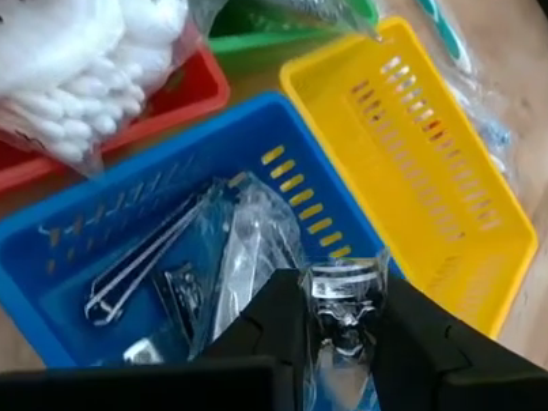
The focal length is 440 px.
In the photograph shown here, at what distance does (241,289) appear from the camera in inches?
6.23

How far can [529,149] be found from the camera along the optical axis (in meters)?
0.407

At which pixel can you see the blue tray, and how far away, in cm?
(22, 259), 11.7 cm

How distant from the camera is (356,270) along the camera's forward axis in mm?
94

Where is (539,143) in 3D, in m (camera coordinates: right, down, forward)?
(0.264, -0.062, 0.422)

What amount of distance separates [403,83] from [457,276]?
4.53 inches

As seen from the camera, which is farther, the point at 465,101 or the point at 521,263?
the point at 465,101

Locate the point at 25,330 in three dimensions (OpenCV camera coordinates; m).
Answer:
(-0.055, 0.027, 0.099)

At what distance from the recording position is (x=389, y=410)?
0.081m

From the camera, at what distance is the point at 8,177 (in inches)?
4.11

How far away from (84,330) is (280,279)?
0.310 feet

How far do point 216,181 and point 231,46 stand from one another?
57 mm

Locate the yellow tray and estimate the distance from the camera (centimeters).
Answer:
(454,185), 25.5 centimeters

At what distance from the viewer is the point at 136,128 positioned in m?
0.125

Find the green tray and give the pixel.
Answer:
[293, 27]

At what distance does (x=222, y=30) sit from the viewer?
0.170m

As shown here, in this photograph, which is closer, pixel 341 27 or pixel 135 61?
pixel 135 61

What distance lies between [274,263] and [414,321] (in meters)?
0.100

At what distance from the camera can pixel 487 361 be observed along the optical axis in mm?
60

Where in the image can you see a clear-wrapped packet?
[343,298]

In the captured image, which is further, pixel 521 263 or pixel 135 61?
pixel 521 263
